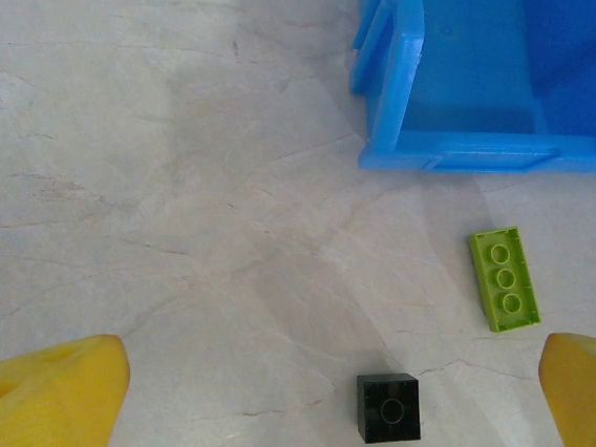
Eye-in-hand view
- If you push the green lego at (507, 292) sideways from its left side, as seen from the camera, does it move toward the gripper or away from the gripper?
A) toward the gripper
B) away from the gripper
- B
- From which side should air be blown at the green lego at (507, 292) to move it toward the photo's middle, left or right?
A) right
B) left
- A
